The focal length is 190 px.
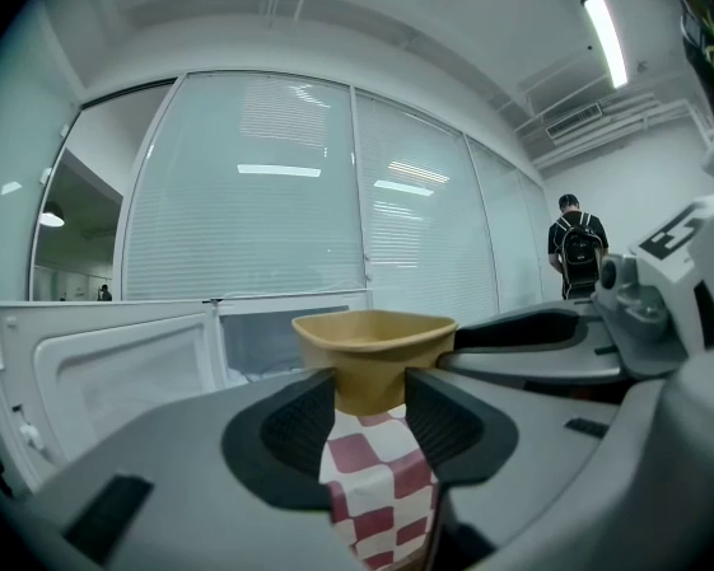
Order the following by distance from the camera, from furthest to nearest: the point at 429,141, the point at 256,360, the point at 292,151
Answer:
the point at 429,141
the point at 292,151
the point at 256,360

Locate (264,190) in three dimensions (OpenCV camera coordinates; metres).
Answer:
(-0.414, -0.415, 0.755)

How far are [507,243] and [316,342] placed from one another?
6.180 feet

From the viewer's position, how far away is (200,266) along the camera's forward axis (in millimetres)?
656

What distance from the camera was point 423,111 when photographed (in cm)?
116.1

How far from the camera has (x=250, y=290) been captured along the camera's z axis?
0.721 m

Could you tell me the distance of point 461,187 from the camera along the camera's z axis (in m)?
1.219

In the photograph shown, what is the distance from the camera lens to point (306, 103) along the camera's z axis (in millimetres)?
839

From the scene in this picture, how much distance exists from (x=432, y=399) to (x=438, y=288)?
41.85 inches

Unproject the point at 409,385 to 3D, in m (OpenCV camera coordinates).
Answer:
(0.031, 0.062, 0.108)

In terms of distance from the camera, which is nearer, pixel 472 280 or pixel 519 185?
pixel 472 280

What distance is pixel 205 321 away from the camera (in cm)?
30.4

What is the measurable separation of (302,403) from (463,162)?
1842mm

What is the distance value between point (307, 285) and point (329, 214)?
341mm

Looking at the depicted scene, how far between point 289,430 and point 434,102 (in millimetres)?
2202

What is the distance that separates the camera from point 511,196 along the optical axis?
1.521 m

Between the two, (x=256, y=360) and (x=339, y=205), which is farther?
(x=339, y=205)

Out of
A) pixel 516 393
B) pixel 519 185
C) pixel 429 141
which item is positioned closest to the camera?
pixel 516 393

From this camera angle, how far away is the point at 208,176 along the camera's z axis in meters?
0.667

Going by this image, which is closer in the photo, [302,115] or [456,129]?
[302,115]

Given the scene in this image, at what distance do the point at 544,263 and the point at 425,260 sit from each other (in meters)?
1.961

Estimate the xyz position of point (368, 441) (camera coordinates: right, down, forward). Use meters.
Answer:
(0.016, 0.276, 0.288)

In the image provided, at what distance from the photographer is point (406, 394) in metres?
0.112
